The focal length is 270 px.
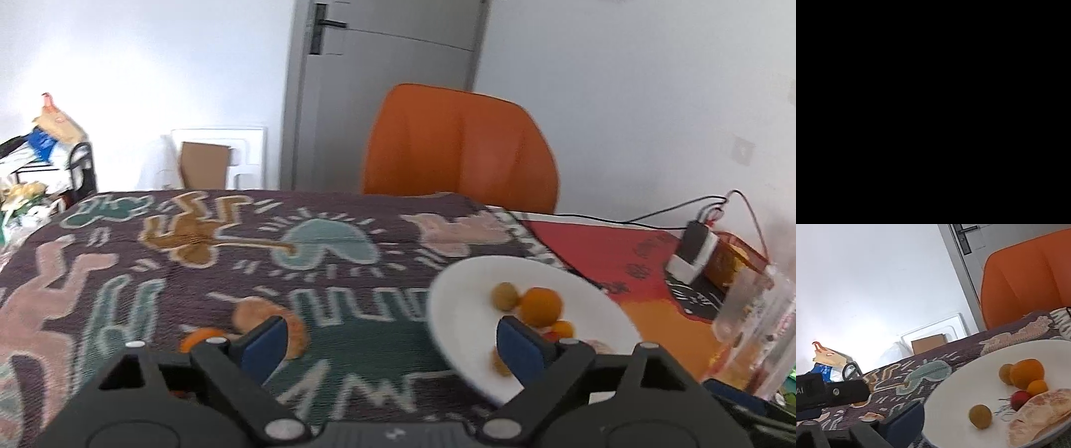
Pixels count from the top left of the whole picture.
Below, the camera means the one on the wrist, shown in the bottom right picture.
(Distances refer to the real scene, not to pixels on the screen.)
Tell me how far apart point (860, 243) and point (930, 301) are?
0.665 metres

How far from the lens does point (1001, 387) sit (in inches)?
13.55

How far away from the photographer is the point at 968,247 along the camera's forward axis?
1.685 meters

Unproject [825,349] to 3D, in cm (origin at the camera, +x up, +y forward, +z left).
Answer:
(-10.5, 210.2, 89.4)

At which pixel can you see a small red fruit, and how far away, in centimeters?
(1019, 398), 27.2 centimeters

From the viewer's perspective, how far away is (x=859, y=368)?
2.135 m

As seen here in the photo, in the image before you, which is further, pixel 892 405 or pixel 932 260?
pixel 932 260

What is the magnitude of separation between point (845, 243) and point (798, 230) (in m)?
0.494

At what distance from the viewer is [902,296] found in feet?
6.187

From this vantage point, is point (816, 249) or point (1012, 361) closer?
point (1012, 361)

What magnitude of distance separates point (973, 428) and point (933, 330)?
160.9 centimetres

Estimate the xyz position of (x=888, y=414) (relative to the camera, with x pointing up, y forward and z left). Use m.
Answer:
(-0.123, 0.424, 0.075)

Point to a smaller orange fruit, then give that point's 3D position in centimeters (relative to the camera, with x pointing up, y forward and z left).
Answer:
(1037, 387), at (-5.6, 27.4, -11.0)

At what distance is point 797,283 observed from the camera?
2.038 m

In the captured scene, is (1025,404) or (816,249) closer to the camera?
(1025,404)

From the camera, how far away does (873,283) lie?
1.901m

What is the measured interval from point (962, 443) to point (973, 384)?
10.6 centimetres

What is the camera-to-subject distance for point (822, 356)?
2.039 metres

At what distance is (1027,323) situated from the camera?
535 millimetres
